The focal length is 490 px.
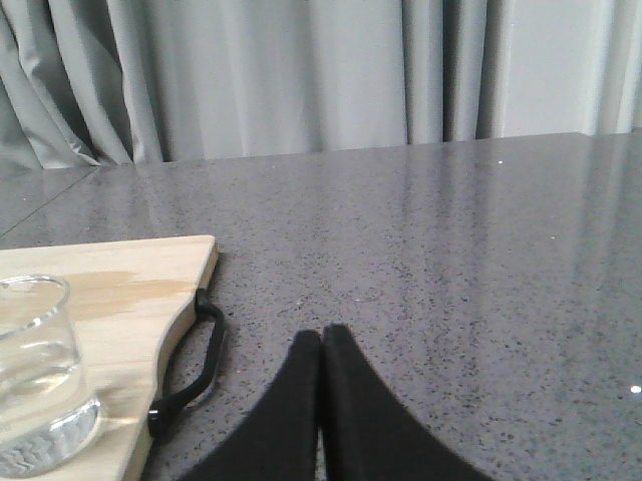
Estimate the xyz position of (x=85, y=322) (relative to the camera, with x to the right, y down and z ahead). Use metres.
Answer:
(-0.135, 0.052, 0.280)

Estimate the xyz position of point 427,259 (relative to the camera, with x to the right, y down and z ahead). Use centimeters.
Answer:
(7.6, 2.2, 36.5)

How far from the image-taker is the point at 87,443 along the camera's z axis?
0.637 feet

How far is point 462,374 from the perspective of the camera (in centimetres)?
24.6

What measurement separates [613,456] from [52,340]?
0.233 meters

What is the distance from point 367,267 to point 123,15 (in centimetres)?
47.4

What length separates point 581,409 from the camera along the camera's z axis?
21.9cm

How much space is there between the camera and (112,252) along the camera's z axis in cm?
36.8

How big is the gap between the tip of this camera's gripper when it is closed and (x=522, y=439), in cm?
13.3

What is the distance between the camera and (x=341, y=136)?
695mm

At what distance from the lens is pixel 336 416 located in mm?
80

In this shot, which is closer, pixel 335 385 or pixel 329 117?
pixel 335 385

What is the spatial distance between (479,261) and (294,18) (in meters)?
0.429

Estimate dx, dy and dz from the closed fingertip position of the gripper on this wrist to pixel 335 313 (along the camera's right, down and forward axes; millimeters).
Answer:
(6, 20, 187)

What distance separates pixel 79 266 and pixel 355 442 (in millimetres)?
331

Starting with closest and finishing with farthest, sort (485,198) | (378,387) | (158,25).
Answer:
(378,387) → (485,198) → (158,25)

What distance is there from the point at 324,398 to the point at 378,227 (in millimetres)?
337

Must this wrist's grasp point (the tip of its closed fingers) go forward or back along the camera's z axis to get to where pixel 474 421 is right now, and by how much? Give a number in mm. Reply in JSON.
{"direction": "forward", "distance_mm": 100}

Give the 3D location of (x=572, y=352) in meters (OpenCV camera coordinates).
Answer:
(0.128, 0.063, 0.256)

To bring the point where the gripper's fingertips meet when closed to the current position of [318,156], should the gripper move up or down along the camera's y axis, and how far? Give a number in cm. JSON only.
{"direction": "up", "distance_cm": 13.1}

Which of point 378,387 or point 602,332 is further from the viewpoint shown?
point 602,332

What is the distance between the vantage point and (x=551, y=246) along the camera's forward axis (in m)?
0.371

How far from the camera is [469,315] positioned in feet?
0.961

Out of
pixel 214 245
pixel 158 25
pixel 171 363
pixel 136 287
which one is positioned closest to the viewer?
pixel 171 363

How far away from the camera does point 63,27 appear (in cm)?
60.5

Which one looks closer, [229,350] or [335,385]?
[335,385]

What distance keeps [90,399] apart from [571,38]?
683mm
